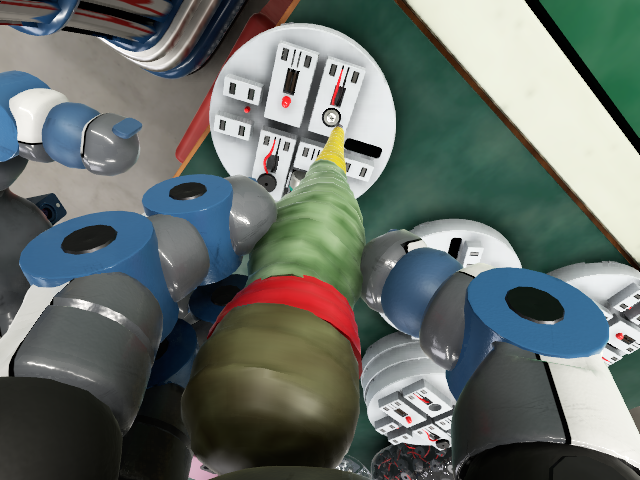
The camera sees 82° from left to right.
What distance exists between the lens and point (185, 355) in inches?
3.45

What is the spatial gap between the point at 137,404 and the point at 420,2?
0.249 metres

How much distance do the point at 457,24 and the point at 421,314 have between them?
0.211 m

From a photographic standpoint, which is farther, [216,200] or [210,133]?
[210,133]

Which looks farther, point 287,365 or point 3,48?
point 3,48

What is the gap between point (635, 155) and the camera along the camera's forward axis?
265mm

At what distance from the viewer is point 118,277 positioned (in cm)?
6.5

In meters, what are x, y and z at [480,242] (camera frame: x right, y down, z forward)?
(0.128, 0.002, 0.296)

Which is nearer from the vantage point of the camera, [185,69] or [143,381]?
[143,381]

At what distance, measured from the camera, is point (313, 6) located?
228 mm

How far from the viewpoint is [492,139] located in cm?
26.8

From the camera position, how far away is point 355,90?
23.0cm

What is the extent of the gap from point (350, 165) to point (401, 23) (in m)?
0.092

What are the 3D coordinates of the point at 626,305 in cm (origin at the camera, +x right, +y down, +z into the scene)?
(26.2, 5.6, 31.7)

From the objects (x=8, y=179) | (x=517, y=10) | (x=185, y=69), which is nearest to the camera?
(x=8, y=179)

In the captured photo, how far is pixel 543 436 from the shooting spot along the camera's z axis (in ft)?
0.174

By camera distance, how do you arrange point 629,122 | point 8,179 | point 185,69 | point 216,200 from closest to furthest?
point 216,200 < point 8,179 < point 629,122 < point 185,69

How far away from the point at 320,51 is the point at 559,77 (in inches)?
6.11

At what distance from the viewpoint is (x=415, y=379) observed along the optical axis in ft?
1.141

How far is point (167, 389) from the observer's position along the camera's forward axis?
8.1 cm

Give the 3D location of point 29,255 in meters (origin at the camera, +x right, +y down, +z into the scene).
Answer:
(-0.053, 0.003, 0.067)

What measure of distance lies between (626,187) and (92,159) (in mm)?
345

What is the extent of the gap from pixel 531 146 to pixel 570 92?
0.041 m
